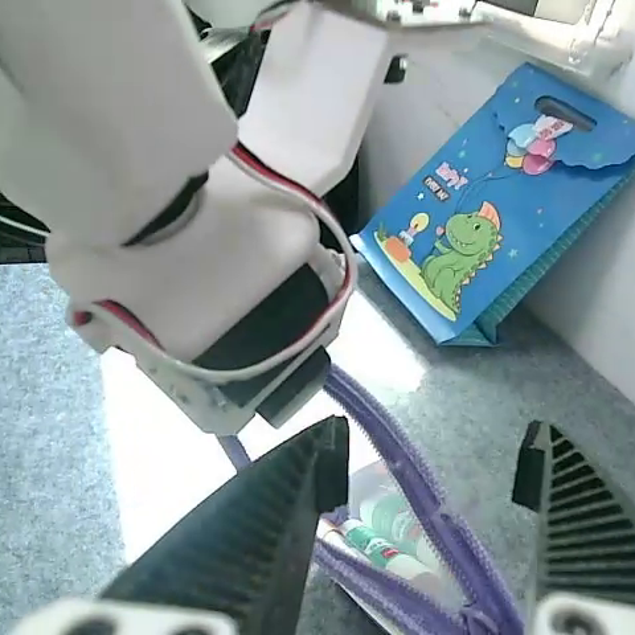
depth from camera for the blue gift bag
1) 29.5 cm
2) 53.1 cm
2
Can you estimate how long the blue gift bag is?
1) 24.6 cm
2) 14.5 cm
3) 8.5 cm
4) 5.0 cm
1
